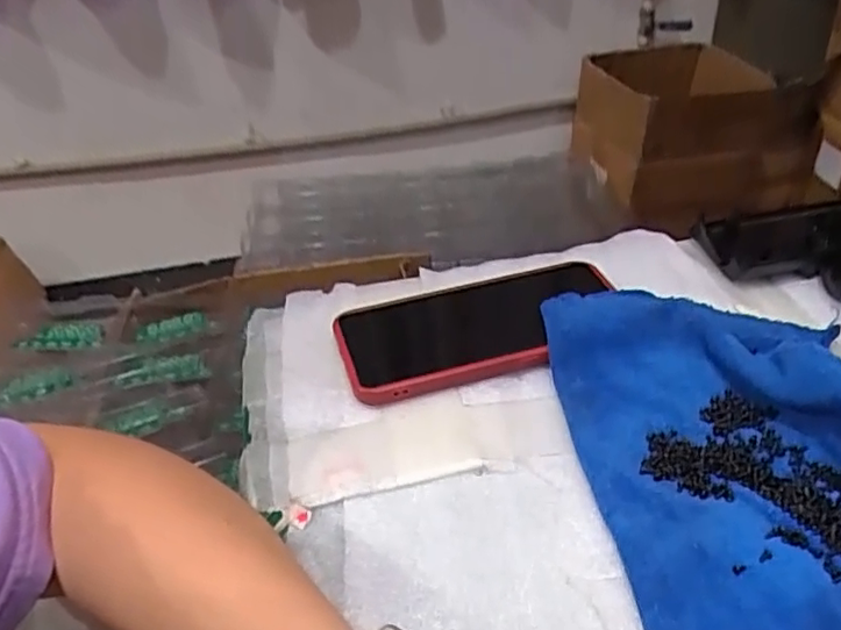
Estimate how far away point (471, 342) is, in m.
0.396
